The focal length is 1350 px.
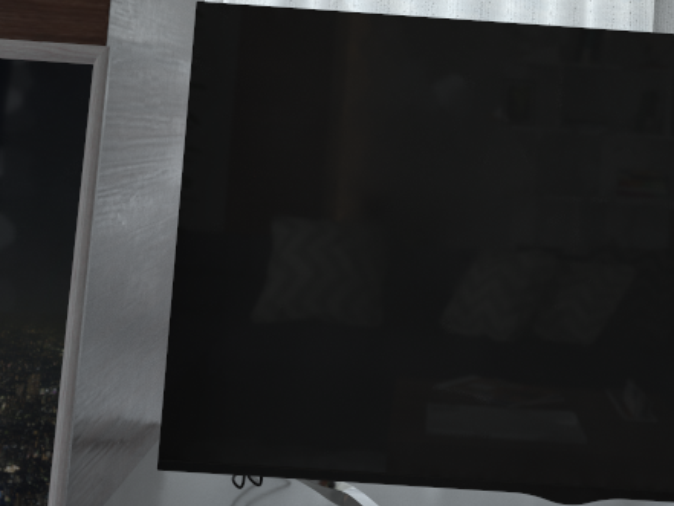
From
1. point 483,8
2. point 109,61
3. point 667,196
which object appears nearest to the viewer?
point 109,61

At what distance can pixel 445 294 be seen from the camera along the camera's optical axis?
2.08 metres

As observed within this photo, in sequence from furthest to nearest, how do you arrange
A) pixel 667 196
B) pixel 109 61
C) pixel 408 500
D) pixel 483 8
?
pixel 483 8 → pixel 408 500 → pixel 667 196 → pixel 109 61

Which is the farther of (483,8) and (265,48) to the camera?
(483,8)

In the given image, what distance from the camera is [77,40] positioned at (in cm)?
193

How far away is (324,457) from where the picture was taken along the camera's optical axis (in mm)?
2114

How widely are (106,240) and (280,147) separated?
11.4 inches

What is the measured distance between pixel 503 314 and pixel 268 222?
38 centimetres

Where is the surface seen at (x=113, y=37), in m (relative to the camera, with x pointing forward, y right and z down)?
(1.97, -0.32, -0.31)

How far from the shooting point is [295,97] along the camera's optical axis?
2.07 meters

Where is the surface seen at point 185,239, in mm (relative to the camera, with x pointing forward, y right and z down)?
(2097, -227, -24)

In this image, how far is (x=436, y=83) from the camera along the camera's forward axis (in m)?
2.05

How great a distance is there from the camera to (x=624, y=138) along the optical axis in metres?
2.04

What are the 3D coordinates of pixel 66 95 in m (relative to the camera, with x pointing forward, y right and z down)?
(1.93, -0.38, -0.22)

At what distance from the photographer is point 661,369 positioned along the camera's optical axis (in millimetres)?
2071

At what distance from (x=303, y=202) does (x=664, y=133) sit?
0.56m

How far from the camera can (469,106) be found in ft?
6.73

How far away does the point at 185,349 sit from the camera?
2113mm

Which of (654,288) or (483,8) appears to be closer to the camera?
(654,288)

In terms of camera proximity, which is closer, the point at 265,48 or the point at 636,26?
the point at 265,48

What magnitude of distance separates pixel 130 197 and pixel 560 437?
0.76 meters

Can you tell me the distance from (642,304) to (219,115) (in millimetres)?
704

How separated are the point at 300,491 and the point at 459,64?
0.79 metres
